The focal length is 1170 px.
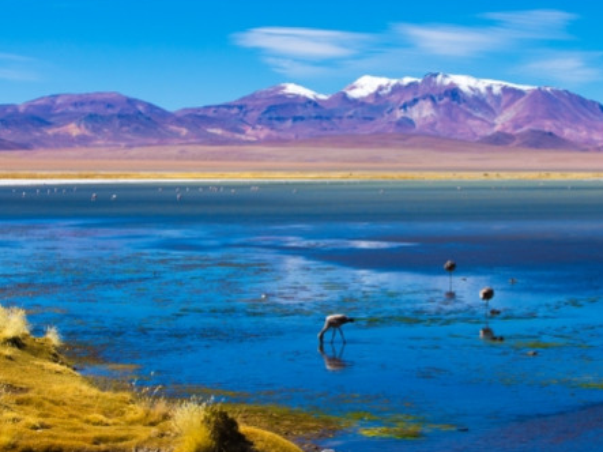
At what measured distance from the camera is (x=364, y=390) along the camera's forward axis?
16.5 meters

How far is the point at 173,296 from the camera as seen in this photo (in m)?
27.4

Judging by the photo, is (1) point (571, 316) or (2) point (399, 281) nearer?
(1) point (571, 316)

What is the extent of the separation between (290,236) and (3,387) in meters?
33.2

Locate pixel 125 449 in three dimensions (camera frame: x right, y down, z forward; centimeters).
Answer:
(-185, 237, 1271)

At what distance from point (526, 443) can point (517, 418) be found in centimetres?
122

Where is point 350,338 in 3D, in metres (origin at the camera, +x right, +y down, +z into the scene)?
(0.88, 2.00, 21.03)

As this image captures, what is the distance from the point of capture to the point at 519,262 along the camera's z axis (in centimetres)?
3557

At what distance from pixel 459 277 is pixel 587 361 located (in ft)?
42.7

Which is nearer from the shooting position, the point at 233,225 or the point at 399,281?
the point at 399,281

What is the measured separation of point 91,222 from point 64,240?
1242 centimetres

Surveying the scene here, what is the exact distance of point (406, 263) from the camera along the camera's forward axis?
117 feet

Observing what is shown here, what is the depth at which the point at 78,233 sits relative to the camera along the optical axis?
50.1 m

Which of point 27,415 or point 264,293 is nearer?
point 27,415

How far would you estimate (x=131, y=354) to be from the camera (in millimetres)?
19496

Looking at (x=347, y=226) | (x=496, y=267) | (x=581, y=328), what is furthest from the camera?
(x=347, y=226)

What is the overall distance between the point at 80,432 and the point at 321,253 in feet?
85.8

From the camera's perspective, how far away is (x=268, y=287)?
29.0 meters

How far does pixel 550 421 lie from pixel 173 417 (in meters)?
4.58

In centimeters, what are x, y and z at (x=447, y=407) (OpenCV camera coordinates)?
(189, 236, 1521)

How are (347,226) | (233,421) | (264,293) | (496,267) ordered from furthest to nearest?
1. (347,226)
2. (496,267)
3. (264,293)
4. (233,421)

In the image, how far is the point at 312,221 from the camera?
5841cm

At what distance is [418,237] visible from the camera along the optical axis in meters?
46.3
